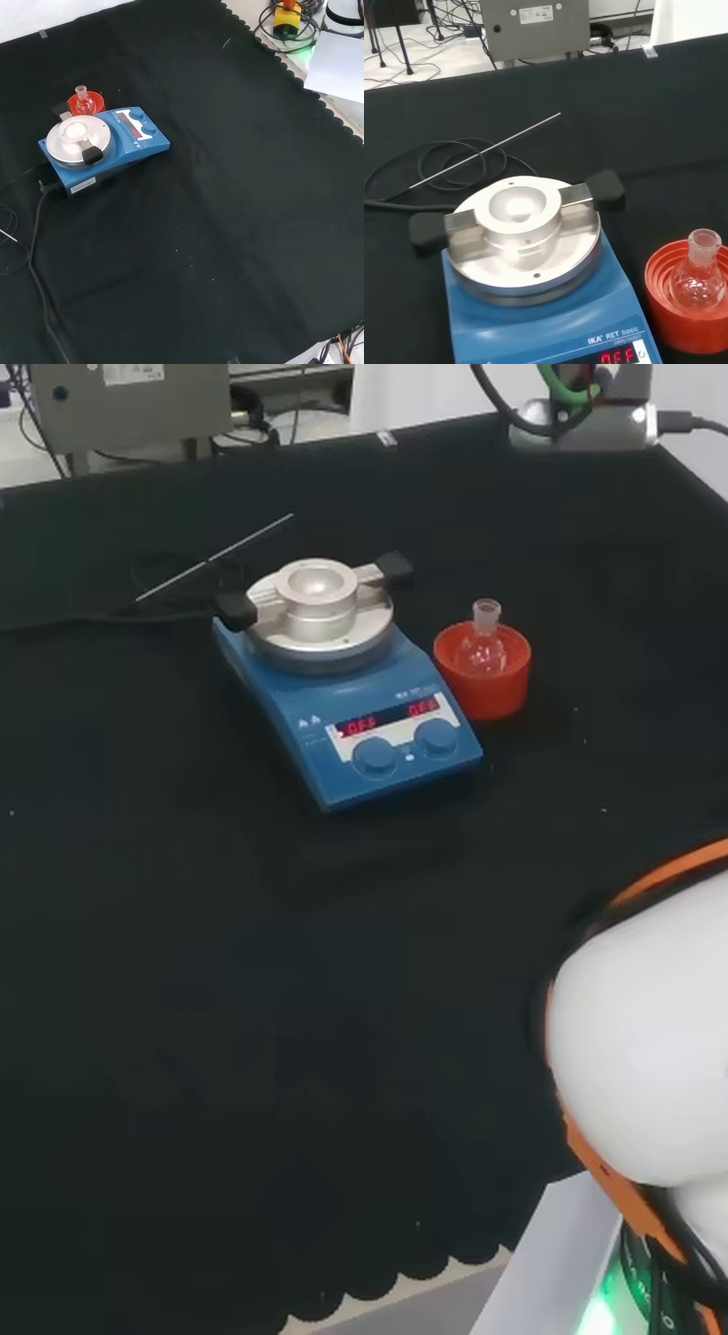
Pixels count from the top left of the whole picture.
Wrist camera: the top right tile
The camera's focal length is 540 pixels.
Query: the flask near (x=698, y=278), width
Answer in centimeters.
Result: Around 4.1 centimetres.
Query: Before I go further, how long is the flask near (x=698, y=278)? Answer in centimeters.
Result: Around 7.2 centimetres.
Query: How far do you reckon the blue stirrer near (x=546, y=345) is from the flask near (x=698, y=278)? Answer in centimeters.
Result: Around 14.4 centimetres.
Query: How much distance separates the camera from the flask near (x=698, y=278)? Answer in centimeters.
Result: Around 46.9 centimetres.
